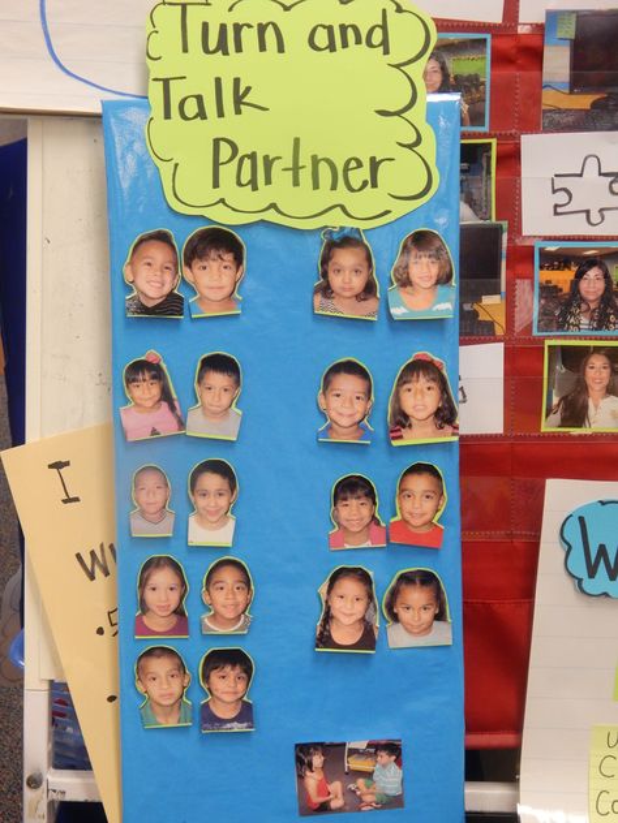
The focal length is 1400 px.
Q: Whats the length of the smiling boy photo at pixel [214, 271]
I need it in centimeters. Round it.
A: 9 centimetres
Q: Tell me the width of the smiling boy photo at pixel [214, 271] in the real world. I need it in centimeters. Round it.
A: 6 centimetres
